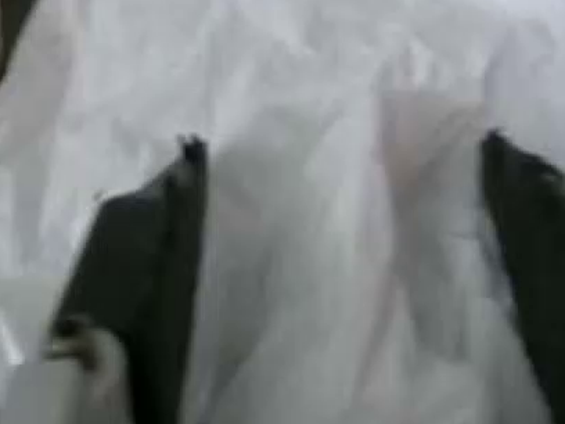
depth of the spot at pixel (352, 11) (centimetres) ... 16
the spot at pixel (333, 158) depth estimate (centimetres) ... 14
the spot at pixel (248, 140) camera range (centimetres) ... 15
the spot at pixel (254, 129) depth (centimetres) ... 15
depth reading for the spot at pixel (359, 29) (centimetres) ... 16
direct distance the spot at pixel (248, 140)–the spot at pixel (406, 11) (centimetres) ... 4
